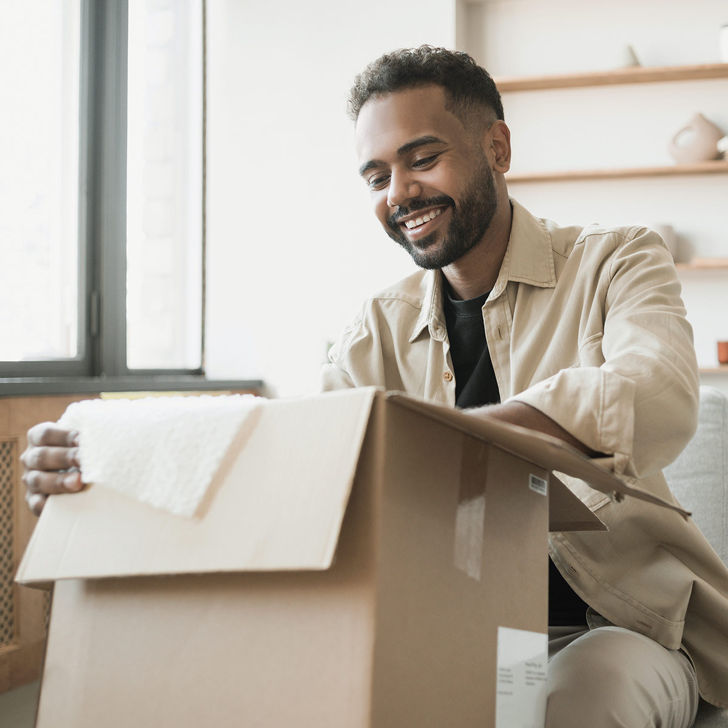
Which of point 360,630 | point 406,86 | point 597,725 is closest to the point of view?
point 360,630

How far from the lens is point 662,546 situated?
975mm

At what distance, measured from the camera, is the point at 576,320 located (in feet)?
3.61

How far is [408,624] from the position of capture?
51cm

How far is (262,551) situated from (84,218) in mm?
2075

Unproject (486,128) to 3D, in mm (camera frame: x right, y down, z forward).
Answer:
(209, -404, 1321)

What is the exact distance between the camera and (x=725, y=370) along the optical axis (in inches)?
106

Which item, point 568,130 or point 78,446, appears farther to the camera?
point 568,130

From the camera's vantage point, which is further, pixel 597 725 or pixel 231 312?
pixel 231 312

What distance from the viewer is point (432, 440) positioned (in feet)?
1.80

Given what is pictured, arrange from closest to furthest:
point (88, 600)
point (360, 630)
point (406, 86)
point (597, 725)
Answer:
1. point (360, 630)
2. point (88, 600)
3. point (597, 725)
4. point (406, 86)

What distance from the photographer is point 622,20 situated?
9.65 ft

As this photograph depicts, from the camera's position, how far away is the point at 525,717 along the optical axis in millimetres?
636

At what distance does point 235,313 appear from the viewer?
2.86 meters

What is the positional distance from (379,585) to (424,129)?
2.88 ft

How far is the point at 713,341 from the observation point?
2877 mm

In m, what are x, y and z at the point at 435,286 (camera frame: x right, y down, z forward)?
(0.12, -0.13, 1.27)

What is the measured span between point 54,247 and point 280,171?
93cm

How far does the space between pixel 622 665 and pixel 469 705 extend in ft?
1.16

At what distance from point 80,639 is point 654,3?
3.10 metres

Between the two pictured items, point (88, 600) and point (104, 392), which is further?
point (104, 392)

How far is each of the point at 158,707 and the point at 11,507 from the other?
4.47ft

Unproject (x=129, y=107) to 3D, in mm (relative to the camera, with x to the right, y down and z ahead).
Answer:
(-760, -833, 2500)
